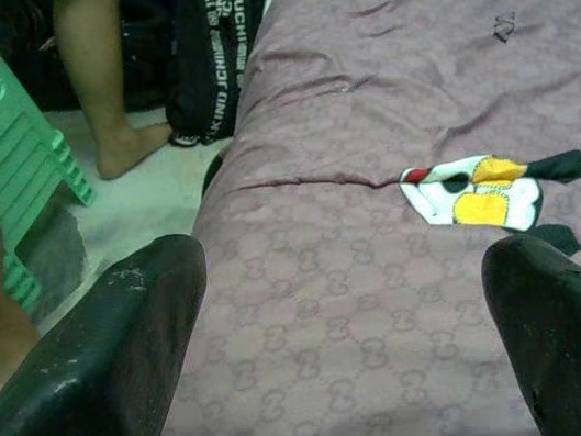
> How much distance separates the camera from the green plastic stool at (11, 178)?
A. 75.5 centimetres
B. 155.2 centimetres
A
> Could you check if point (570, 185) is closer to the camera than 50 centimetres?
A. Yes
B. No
A
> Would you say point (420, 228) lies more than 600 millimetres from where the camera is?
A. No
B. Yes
A
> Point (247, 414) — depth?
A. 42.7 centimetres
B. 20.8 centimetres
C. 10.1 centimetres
B
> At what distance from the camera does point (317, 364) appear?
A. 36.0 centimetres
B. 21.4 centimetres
B
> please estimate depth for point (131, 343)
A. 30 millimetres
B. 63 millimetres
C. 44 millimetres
B
